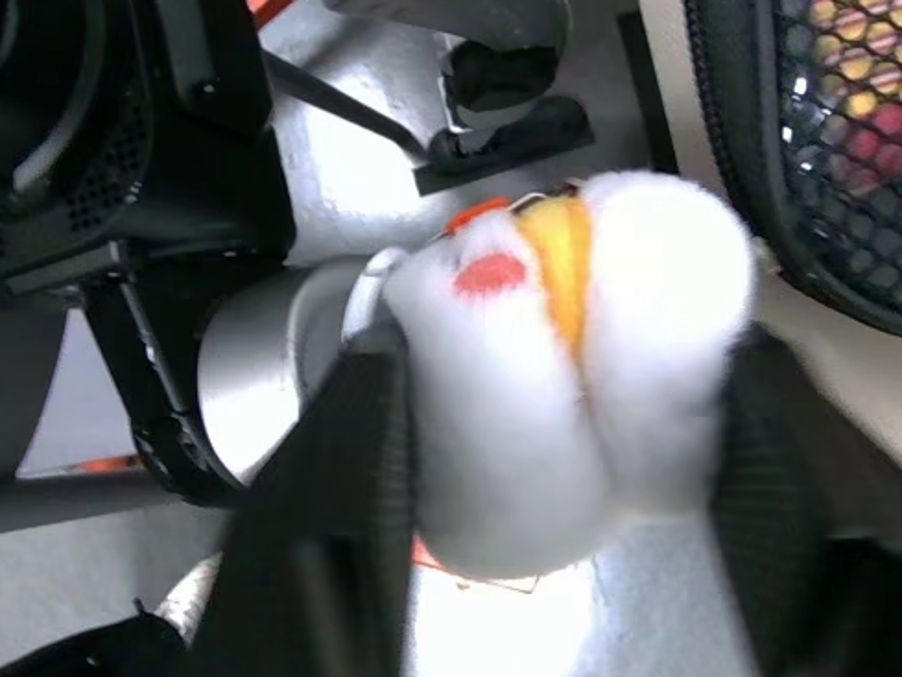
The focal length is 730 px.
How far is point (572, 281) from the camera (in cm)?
8.1
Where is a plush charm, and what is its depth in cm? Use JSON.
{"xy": [572, 323], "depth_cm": 8.0}
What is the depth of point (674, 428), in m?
0.081
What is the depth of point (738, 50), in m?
0.113
